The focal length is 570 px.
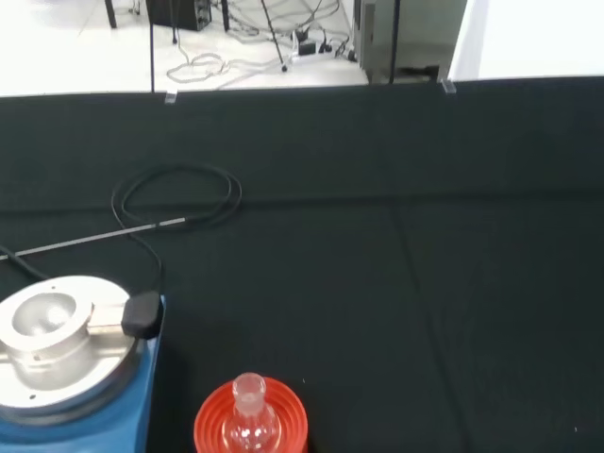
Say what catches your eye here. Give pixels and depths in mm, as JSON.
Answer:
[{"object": "blue stirrer", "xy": [72, 377], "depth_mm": 461}, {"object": "flask", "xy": [250, 421], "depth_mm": 473}]

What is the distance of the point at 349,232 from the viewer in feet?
2.426

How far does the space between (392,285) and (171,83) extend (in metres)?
2.113

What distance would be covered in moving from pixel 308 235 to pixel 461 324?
21.9 centimetres

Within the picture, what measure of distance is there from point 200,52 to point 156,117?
6.414ft

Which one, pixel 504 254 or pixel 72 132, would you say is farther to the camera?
pixel 72 132

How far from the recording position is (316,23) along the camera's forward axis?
304.9 centimetres

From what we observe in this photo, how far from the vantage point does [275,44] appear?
9.356 ft

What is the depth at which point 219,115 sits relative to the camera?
963 mm

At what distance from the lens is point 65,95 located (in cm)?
100.7

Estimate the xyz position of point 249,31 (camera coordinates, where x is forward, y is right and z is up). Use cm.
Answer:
(296.0, -28.2, 100.2)

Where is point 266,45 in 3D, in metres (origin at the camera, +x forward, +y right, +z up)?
(2.838, -0.187, 0.892)

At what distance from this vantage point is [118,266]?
0.692m

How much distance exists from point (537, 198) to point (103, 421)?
0.610 m

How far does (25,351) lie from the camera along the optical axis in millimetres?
442

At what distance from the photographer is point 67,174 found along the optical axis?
83.3cm

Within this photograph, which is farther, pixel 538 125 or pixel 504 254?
pixel 538 125

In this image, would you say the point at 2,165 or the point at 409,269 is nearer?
the point at 409,269
